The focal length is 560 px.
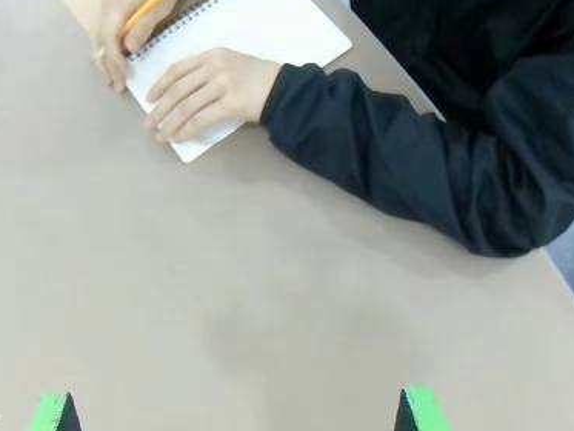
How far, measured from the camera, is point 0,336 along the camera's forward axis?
524 millimetres

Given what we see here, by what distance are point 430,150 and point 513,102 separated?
3.29 inches

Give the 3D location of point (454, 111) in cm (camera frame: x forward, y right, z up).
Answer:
(61.7, 19.1, 12.1)

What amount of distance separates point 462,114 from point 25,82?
1.623 feet

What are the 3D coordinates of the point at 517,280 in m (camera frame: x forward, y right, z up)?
(0.510, 0.224, -0.060)

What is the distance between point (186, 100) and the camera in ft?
1.614

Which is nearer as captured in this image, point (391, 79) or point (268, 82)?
point (268, 82)

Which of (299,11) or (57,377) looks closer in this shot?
(57,377)

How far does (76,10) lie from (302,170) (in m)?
0.331

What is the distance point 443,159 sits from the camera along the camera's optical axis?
469 millimetres

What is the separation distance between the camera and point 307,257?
52.4 cm

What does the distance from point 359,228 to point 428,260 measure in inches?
2.86

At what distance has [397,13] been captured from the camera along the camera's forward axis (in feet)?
1.910

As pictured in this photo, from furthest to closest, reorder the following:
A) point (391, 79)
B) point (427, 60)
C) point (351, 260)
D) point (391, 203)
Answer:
point (427, 60) > point (391, 79) > point (351, 260) > point (391, 203)

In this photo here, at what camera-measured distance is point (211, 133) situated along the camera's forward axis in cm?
55.2

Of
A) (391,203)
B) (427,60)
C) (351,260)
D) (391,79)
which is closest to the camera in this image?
(391,203)

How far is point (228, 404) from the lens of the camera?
19.68 inches

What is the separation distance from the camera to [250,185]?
1.774 ft

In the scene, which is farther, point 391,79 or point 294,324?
point 391,79

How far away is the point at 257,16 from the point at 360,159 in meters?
0.210

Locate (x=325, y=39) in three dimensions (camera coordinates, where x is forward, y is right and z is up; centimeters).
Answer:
(56.6, 4.0, 18.5)

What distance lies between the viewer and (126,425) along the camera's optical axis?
0.500m

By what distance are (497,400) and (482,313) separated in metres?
0.086
